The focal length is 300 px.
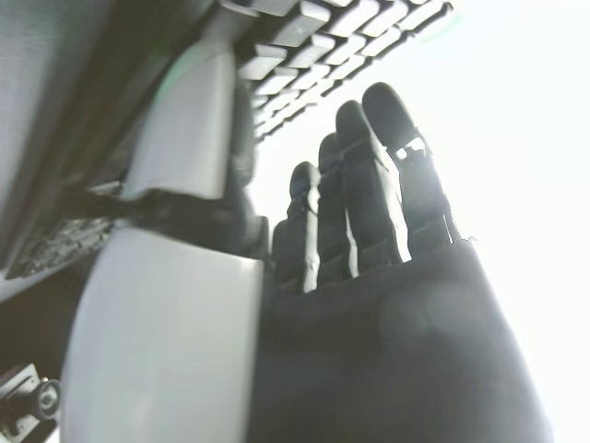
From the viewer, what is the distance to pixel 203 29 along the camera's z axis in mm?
81

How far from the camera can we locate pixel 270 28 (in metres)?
0.09
